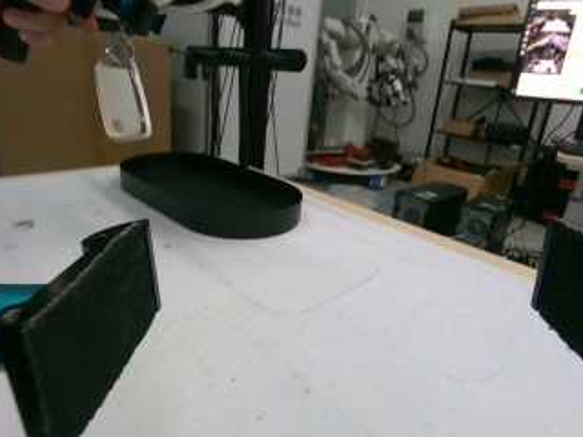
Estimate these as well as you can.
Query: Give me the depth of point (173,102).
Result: 2.39 m.
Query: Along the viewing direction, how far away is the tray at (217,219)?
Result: 0.42 m.
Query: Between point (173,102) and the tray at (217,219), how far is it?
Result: 2.18 m.
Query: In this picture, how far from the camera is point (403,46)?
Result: 3.10 m.
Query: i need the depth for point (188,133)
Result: 2.38 m.
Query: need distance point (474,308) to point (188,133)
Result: 2.27 m.
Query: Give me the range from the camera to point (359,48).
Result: 2.85 m.
